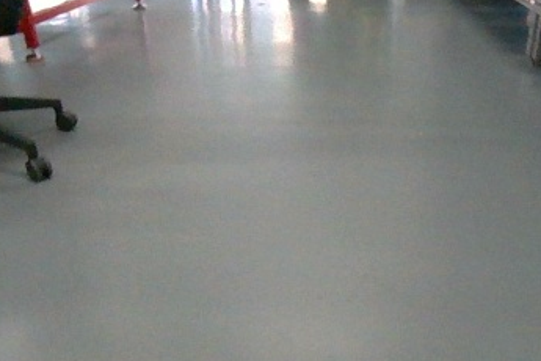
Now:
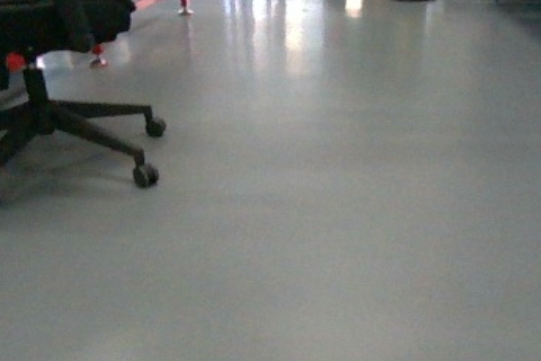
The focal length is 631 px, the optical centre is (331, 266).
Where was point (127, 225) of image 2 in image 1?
[6, 218]
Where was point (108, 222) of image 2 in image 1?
out of view
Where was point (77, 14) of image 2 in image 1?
out of view
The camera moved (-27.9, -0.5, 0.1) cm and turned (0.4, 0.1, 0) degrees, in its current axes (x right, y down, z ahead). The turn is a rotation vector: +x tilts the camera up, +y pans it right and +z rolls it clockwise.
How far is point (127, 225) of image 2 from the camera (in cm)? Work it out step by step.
Match in image 1: (6, 218)
Lens distortion: small
Corrected for the turn = (6, 218) rotated by (-0.4, -0.1, 0) degrees = (5, 222)
Parallax in x = 5 − 127 = -122 px
Pixels from centre = 5 − 331 = -326 px
Depth = (focal length × move right − pixels from centre × move ahead) / parallax = (631 × (-27.9) − (-326) × 0.1) / (-122) = (-17604.9 − (-32.6)) / (-122) = -17572.3 / (-122) = 144.0 cm
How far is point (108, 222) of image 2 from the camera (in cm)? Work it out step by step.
Match in image 1: out of view, so can't triangulate
Depth by eye ≈ 143.6 cm
